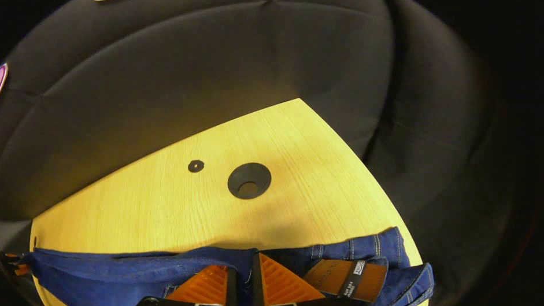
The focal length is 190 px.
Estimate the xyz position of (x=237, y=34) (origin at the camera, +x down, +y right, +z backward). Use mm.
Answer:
(-157, -31, -172)

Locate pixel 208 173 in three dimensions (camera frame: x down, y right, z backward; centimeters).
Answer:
(3.0, -8.1, -22.5)

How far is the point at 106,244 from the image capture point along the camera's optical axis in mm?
154

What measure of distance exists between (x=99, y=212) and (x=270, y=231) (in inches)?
11.21

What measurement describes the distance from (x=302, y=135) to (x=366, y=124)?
0.25m

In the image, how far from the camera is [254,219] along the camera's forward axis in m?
0.18

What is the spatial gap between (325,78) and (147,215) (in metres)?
0.35

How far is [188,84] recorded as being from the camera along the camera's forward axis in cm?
19.9

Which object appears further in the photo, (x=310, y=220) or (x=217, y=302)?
(x=310, y=220)

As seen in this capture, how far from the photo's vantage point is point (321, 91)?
0.983 feet

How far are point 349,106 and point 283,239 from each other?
31.7 centimetres

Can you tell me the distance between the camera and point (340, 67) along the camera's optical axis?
264 mm

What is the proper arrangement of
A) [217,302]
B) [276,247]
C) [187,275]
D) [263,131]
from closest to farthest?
[217,302], [187,275], [276,247], [263,131]

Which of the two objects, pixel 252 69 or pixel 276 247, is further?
pixel 252 69

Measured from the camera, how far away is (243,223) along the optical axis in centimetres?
17.6

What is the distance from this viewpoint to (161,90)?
7.33 inches

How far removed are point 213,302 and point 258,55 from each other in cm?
26.8

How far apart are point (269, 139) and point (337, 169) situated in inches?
4.10

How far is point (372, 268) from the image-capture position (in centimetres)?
9.4

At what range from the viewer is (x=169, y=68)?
0.556 ft

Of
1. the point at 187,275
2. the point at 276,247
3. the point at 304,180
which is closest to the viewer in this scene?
the point at 187,275

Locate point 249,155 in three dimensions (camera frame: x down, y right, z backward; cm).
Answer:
(0.3, -2.9, -24.2)
